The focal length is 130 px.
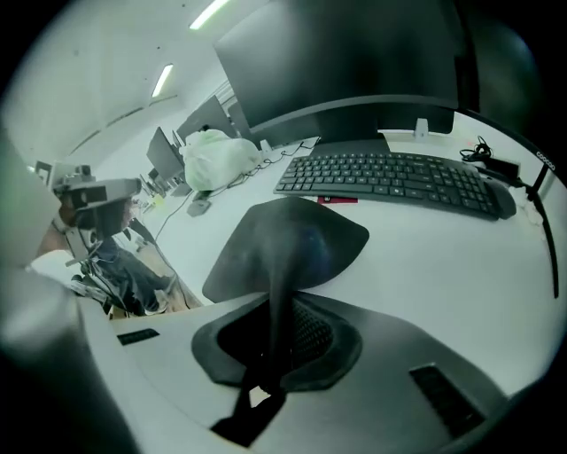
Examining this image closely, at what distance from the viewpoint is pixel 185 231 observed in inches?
14.84

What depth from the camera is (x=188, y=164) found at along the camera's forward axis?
425 millimetres

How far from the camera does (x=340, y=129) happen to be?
324 millimetres

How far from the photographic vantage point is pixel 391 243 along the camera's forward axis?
139mm

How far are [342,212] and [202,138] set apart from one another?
0.570 metres

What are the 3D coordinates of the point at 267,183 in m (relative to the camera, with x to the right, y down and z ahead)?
(-0.041, -0.109, 0.353)

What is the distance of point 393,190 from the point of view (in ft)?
0.543

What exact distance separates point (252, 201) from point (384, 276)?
29.6 cm

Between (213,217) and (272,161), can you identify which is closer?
(213,217)

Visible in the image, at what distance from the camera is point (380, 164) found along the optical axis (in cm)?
20.2

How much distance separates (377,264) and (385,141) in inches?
13.78

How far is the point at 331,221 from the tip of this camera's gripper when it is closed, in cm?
11.8

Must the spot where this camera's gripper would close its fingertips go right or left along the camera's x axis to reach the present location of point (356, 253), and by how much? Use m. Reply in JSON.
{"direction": "right", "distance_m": 0.096}

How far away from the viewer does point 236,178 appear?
18.31 inches

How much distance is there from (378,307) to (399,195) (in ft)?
0.509

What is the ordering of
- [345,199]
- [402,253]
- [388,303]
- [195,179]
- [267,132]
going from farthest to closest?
[267,132] > [195,179] > [345,199] > [402,253] > [388,303]

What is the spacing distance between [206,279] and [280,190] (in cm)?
22.4

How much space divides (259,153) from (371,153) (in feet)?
1.313

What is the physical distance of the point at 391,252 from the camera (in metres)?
0.133

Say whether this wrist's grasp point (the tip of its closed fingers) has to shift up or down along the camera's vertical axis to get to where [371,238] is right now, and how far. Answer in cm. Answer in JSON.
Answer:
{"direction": "up", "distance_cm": 3.5}

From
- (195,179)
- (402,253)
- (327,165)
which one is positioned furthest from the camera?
(195,179)

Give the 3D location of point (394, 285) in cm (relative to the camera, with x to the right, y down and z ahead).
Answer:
(12.0, 6.5, 11.2)

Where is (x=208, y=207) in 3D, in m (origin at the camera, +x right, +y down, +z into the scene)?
(-0.251, -0.058, 0.417)

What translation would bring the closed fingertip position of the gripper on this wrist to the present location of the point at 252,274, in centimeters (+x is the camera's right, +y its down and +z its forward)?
(-3.5, 1.8, 7.2)

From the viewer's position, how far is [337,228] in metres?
0.171

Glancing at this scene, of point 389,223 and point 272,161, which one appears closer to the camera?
point 389,223
